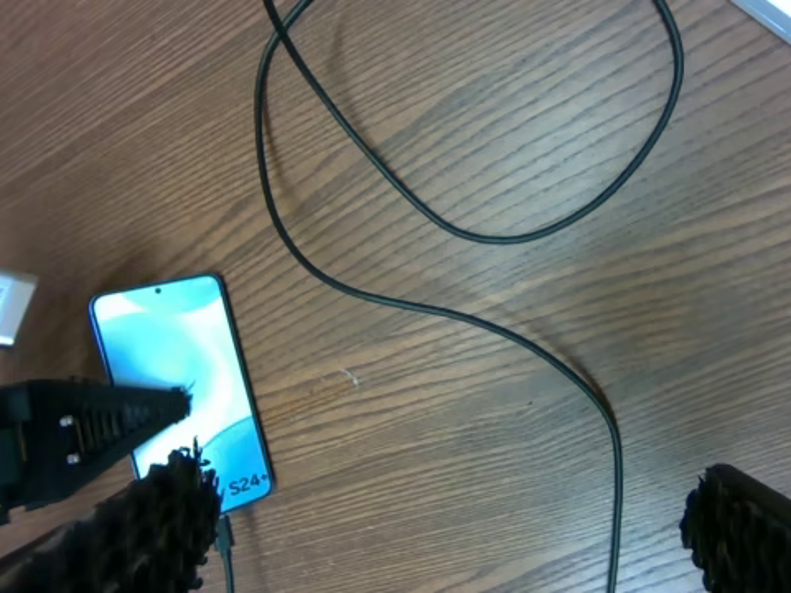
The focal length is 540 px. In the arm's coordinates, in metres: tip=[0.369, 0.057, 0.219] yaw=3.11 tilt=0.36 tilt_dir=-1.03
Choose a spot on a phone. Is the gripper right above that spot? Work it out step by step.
Phone: pixel (163, 323)
Where the gripper would land: (545, 307)
Offset right in the image ≈ -0.253 m
Offset up in the image ≈ -0.019 m
Image right, in the arm's axes = (cos(yaw), sin(yaw)) = (cos(3.11), sin(3.11)) = (-1.000, 0.032)
Image up, in the arm's axes = (-sin(yaw), cos(yaw)) = (-0.032, -1.000)
Move = offset right × image right + offset up × image up = -0.253 × (-1.000, 0.032) + (-0.019) × (-0.032, -1.000) = (0.254, 0.011) m
Goal = tip + move = (0.369, 0.057) + (0.254, 0.011) = (0.623, 0.068) m
Distance to move = √(0.254² + 0.011²) = 0.254 m
Lined up (within 0.02 m)? 0.254 ≥ 0.02, so no
